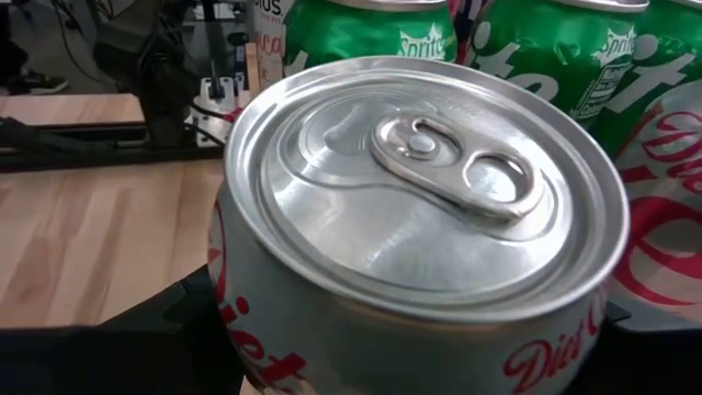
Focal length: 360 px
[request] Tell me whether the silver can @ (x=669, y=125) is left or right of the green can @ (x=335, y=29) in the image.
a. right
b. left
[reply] a.
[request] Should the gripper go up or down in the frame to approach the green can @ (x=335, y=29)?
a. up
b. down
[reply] a.
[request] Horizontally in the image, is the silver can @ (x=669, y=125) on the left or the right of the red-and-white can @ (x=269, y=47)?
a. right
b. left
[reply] a.
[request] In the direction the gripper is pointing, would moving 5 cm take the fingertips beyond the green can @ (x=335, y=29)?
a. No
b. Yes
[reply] b.
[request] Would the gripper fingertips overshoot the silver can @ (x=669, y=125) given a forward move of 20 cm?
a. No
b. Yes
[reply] b.
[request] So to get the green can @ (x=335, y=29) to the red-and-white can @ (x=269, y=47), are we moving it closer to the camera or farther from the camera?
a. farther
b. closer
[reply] a.
